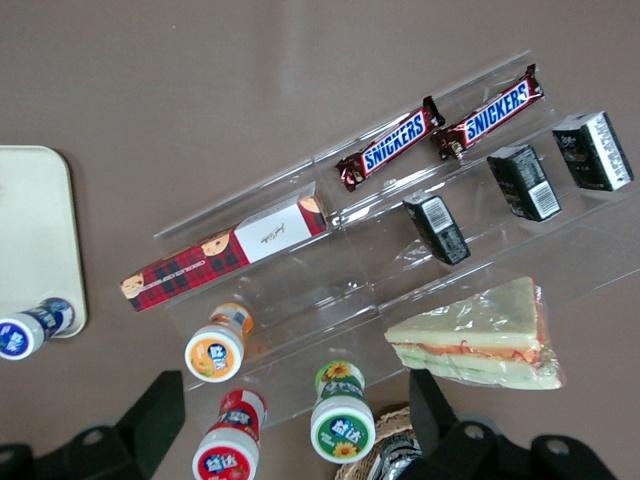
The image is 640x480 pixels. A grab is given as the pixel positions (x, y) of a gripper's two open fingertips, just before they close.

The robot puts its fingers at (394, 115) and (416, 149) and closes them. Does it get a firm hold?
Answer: Yes

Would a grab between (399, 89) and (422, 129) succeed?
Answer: No

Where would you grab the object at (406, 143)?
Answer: [[375, 126], [396, 166]]

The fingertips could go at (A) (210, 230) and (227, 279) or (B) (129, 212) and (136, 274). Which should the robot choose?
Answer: A

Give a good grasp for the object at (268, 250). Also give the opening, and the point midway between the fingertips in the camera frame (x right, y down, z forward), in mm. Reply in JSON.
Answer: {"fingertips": [[224, 221], [242, 274]], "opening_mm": 64, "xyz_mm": [-104, 9, 443]}

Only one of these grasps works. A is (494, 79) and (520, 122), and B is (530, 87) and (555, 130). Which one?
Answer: A

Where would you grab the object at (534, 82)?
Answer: [[484, 85], [509, 129]]

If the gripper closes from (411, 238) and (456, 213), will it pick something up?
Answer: Yes

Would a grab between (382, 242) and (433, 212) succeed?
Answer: No

